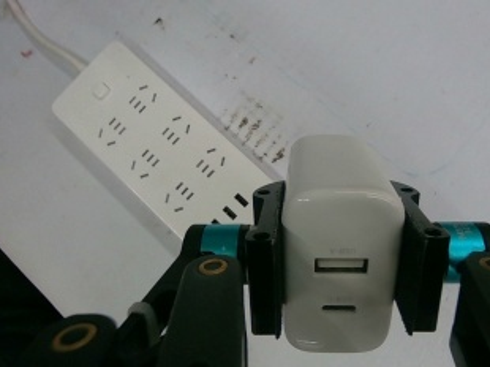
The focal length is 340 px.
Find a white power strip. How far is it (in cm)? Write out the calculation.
Position in the image: (144, 130)
Edges: (129, 186), (199, 114)
Size in pixels = sqrt((199 - 129)**2 + (186 - 114)**2) = 100 px
Real size ~ 8.5 cm
Distance = focal length * real size / size in pixels = 340 * 8.5 / 100 = 28.9 cm
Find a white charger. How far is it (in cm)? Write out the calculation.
Position in the image: (342, 203)
Edges: (285, 244), (400, 244)
Size in pixels = 400 - 285 = 115 px
Real size ~ 2.9 cm
Distance = focal length * real size / size in pixels = 340 * 2.9 / 115 = 8.6 cm
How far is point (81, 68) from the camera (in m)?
0.32
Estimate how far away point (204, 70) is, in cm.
32.5
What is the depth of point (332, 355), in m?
0.29
